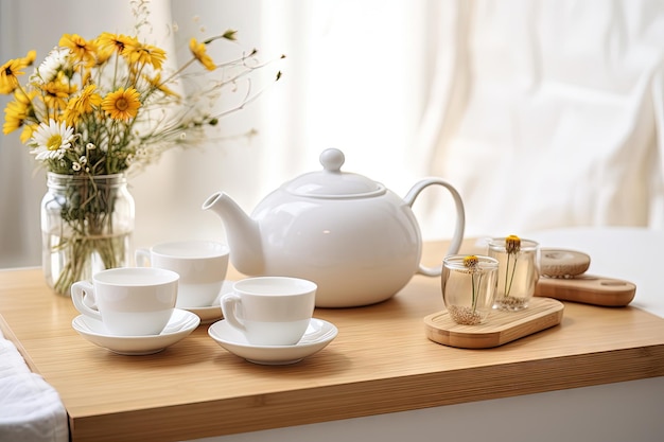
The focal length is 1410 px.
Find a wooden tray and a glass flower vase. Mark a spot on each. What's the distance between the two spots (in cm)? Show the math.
Wooden tray: at (494, 325), depth ≈ 135.2 cm
Glass flower vase: at (84, 227), depth ≈ 149.6 cm
Offset in the image plane ≈ 42.9 cm
Depth offset = 149.6 − 135.2 = 14.4 cm
Distance = √(offset in the image plane² + depth offset²) = √(42.9² + 14.4²) = 45.3 cm
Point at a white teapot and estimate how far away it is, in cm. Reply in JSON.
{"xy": [334, 233], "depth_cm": 142.9}
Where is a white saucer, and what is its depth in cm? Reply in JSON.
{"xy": [137, 342], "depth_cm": 127.7}
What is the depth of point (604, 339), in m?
1.367
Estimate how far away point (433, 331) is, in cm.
134.9
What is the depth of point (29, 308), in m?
1.459
